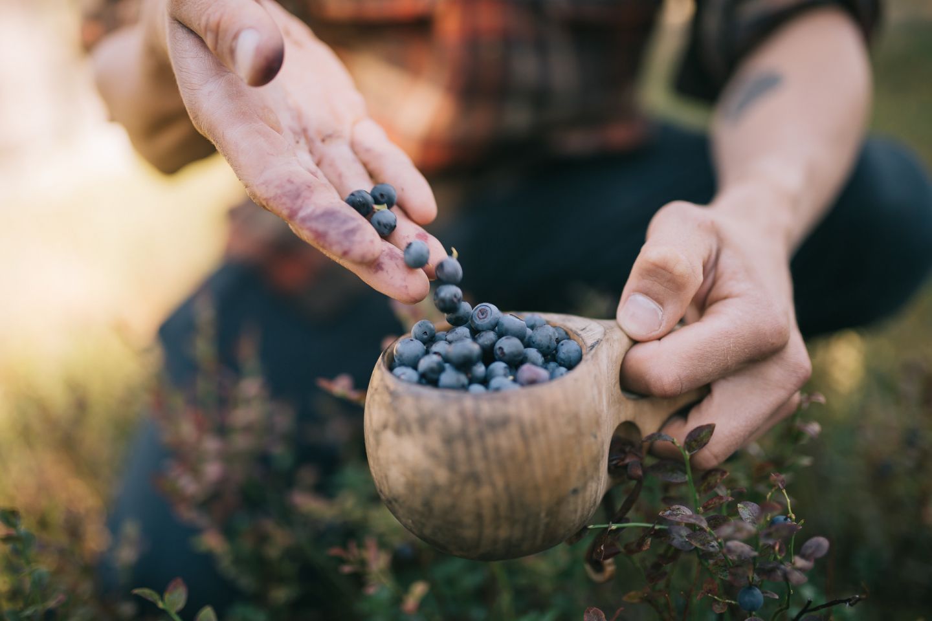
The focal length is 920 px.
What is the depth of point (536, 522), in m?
0.329
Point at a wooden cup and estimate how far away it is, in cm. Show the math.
Position in the image: (505, 449)
Endpoints: (379, 491), (695, 393)
Size in the image = √((695 - 379)² + (491 - 393)²) = 331 px
Actual size ≈ 11.7 cm
Depth = focal length × actual size / size in the image = 920 × 11.7 / 331 = 32.5 cm
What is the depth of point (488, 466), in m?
0.318
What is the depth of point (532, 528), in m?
0.330
